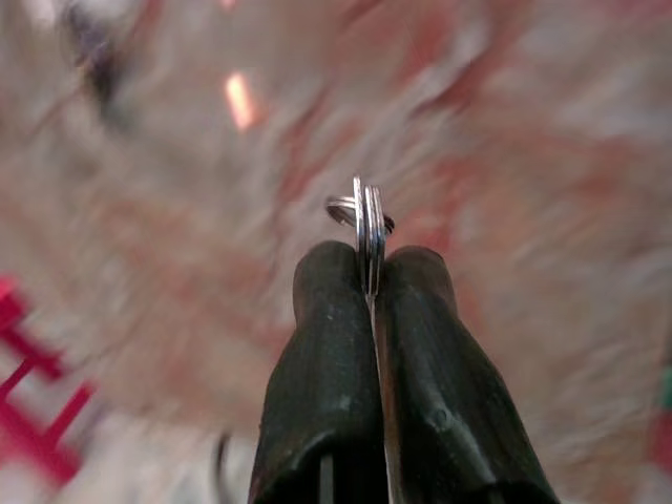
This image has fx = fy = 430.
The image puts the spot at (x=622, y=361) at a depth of 34.9 cm.
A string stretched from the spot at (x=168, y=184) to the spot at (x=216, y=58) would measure 14.3 cm.
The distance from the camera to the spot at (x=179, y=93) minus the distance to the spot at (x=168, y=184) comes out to -6.5 cm.
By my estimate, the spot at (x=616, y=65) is 23.3 cm from the camera.
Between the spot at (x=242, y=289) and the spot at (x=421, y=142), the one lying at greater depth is the spot at (x=242, y=289).
